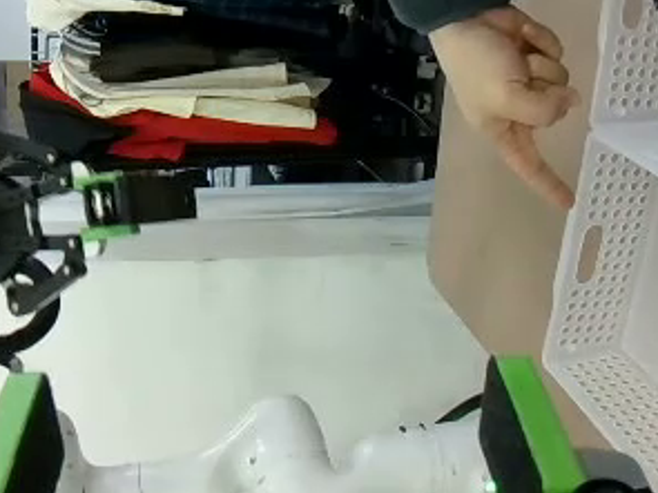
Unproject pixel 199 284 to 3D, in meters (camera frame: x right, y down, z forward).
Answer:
(-0.332, 0.100, 2.072)

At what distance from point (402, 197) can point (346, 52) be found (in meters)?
0.671

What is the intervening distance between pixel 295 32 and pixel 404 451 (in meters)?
1.207

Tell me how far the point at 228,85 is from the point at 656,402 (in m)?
1.570

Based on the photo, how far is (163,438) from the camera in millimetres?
2211

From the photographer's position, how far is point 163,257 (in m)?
2.042

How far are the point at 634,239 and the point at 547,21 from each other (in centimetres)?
25.6

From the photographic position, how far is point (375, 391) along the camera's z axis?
234.7cm

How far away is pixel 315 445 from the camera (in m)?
1.042

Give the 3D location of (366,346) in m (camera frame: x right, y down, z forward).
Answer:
(0.109, 0.285, 2.281)

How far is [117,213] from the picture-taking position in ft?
1.742

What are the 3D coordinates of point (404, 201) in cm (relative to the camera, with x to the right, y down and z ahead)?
(24.3, -14.0, 258.1)

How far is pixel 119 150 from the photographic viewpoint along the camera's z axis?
2221mm

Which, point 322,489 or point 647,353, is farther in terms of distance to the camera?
point 322,489

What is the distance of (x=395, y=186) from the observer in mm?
2706

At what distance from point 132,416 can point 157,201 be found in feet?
5.744

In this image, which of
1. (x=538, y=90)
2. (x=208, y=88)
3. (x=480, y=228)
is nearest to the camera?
(x=538, y=90)

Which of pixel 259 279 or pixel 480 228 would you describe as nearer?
pixel 480 228

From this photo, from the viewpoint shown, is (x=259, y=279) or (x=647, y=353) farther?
(x=259, y=279)

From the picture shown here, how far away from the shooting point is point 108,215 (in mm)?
530

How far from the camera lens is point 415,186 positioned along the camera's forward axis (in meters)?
2.724

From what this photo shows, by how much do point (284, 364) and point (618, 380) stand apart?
163.1cm

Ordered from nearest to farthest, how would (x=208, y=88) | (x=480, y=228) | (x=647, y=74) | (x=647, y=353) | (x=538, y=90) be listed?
1. (x=538, y=90)
2. (x=647, y=74)
3. (x=647, y=353)
4. (x=480, y=228)
5. (x=208, y=88)
